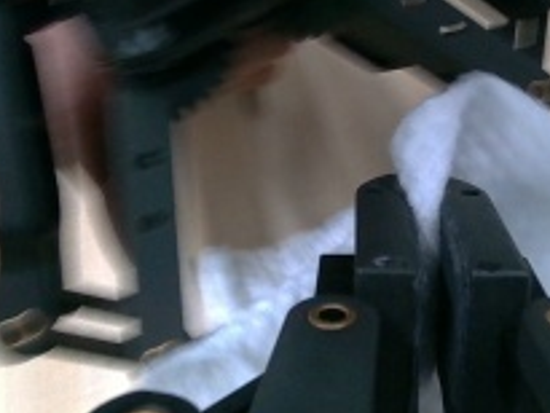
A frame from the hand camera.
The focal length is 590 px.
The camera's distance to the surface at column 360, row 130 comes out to 17.9 cm.
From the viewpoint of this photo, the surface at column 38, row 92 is 8.1 cm away.
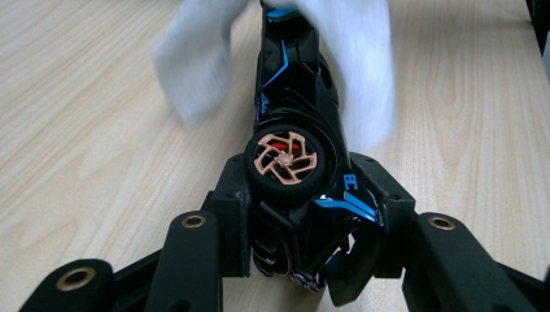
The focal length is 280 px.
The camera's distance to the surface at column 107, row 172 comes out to 14.2 cm.
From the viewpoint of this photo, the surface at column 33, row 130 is 15.4 cm away.
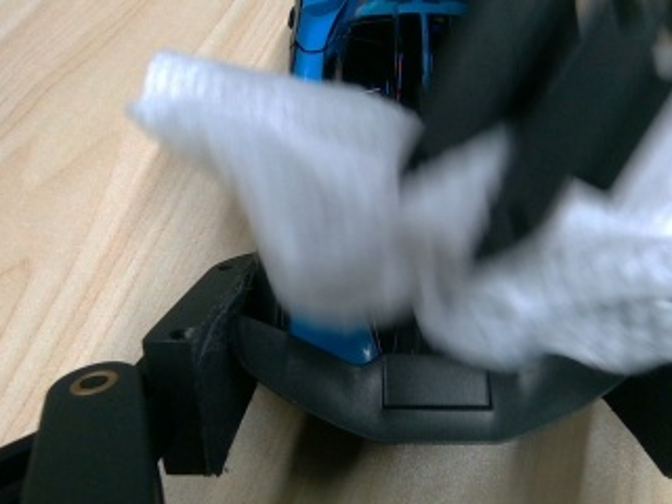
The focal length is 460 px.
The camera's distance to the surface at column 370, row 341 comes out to 7.1 cm.
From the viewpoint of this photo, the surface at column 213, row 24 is 15.3 cm away.
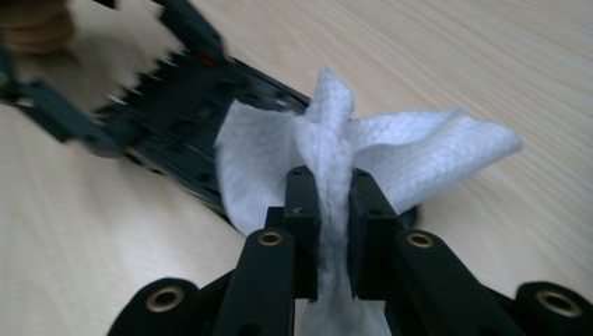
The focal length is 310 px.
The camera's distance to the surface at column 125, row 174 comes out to 16.0 cm.
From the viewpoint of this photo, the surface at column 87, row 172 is 16.1 cm away.
